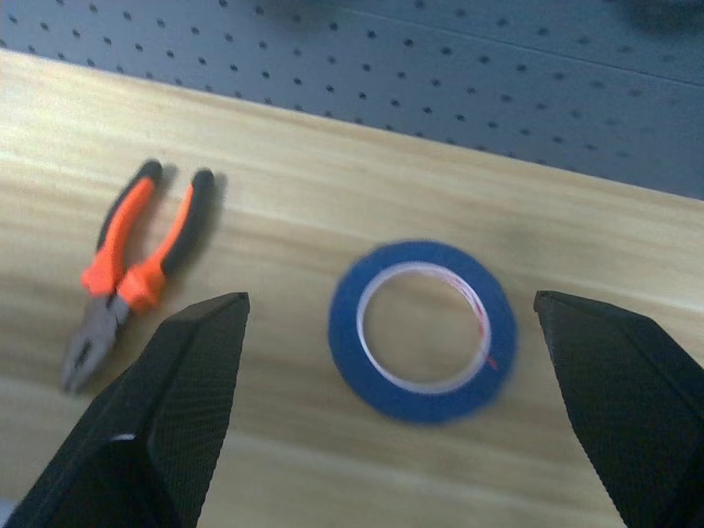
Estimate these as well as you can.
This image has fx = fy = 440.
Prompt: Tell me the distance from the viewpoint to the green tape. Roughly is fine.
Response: I'd need a view that shows the green tape, and this one doesn't.

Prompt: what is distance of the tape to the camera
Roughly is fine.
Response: 25 cm

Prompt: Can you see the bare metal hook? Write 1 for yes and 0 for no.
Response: 0

